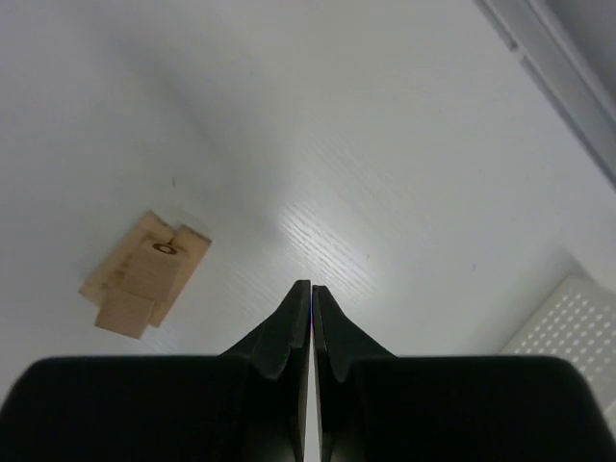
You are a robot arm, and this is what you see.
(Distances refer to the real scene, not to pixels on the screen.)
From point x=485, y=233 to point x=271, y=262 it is 7in.
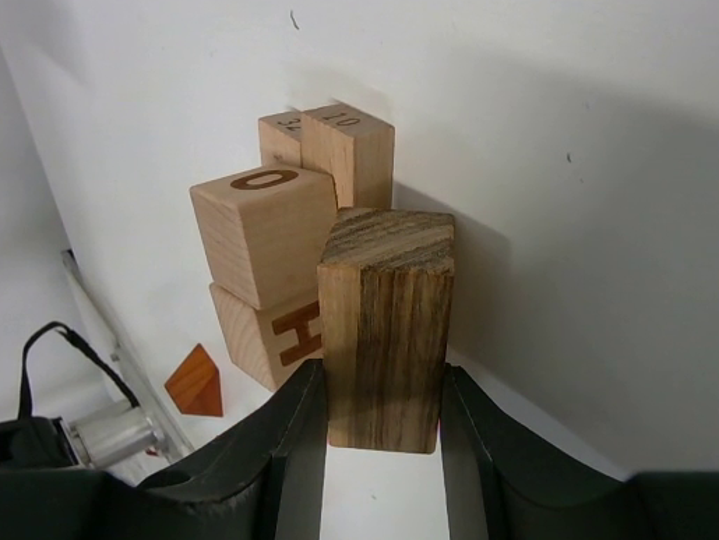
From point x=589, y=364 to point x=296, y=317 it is 3in.
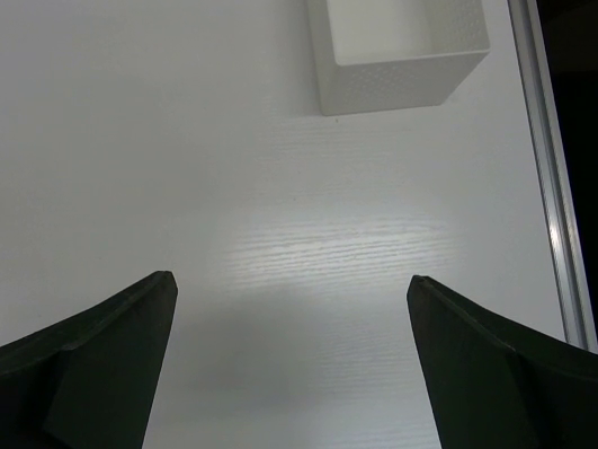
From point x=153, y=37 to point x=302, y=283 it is 11in.
